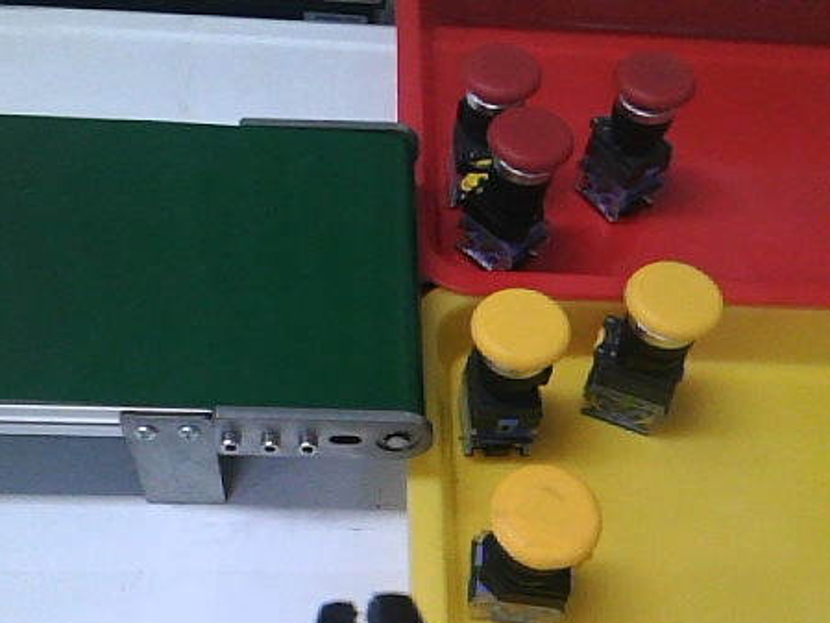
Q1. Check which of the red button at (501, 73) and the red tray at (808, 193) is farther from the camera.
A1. The red tray.

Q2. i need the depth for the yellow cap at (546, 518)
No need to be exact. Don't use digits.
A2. Twelve inches.

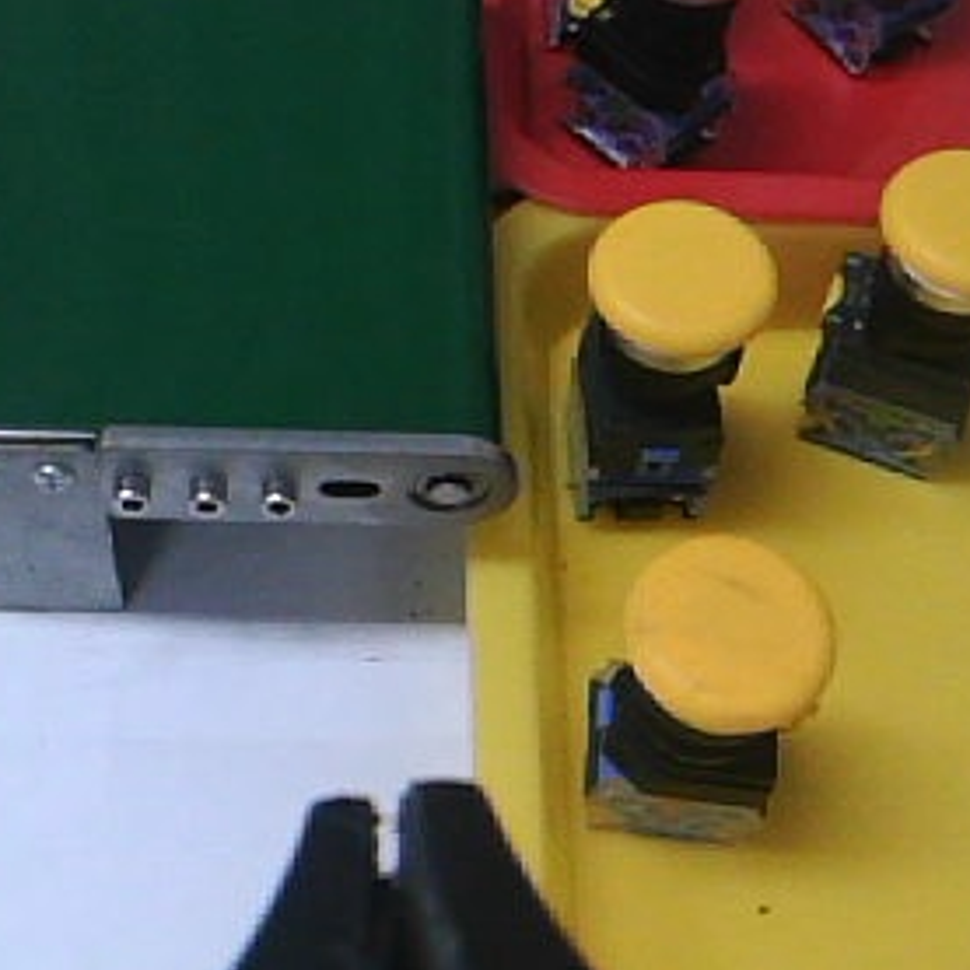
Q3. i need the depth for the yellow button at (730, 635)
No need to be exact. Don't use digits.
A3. Twelve inches.

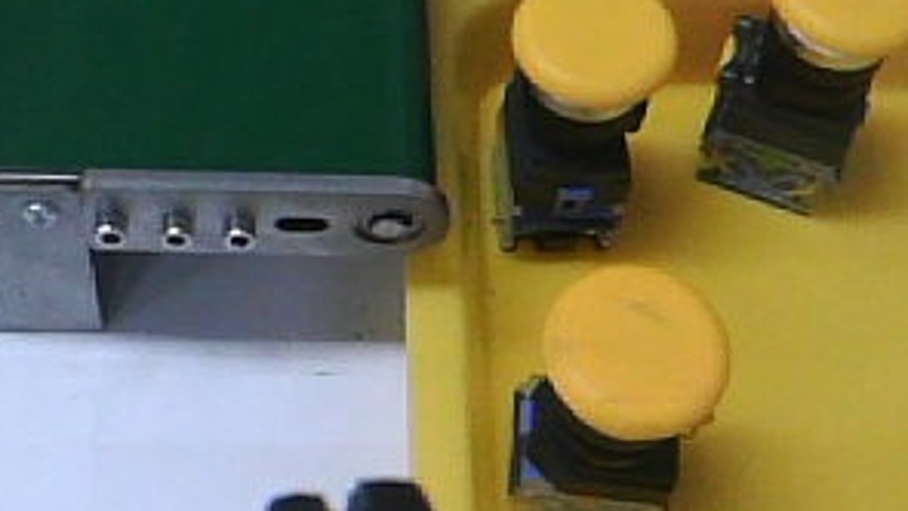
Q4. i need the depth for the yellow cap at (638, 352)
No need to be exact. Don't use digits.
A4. Twelve inches.

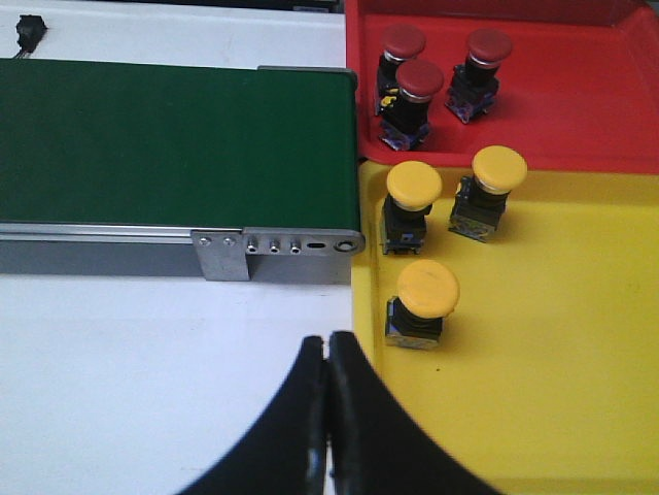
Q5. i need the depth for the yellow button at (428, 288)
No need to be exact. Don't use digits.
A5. Twelve inches.

